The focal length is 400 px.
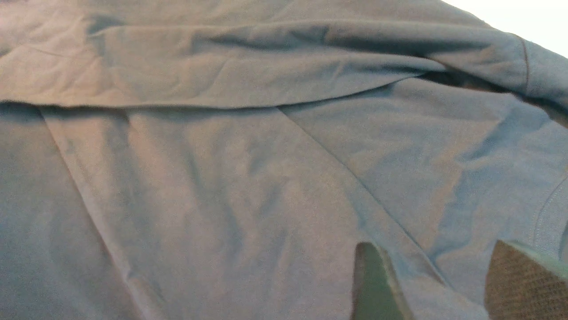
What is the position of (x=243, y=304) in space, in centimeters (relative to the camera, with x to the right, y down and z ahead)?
(-3.6, 10.0, 29.3)

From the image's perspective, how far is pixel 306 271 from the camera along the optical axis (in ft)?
1.00

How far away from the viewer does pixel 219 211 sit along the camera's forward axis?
12.31 inches

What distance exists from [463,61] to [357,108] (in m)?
0.11

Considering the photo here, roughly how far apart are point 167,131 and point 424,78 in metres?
0.23

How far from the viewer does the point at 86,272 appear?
0.30 meters

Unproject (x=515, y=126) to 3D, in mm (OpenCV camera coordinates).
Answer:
(194, -35, 351)

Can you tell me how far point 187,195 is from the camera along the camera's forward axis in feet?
1.03

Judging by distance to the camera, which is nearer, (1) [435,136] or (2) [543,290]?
(2) [543,290]

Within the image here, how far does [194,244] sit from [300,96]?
5.88 inches

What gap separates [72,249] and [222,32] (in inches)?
8.35

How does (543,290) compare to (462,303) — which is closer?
(543,290)

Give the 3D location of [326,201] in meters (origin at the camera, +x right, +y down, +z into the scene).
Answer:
(0.027, 0.027, 0.321)

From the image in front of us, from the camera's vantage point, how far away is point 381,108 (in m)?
0.35

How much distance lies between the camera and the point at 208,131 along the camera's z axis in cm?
32.9

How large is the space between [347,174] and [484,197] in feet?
0.37

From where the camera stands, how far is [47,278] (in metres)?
0.29

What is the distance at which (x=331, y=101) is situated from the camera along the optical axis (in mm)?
350

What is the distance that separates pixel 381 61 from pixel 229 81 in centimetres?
13.6

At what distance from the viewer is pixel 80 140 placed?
12.67 inches
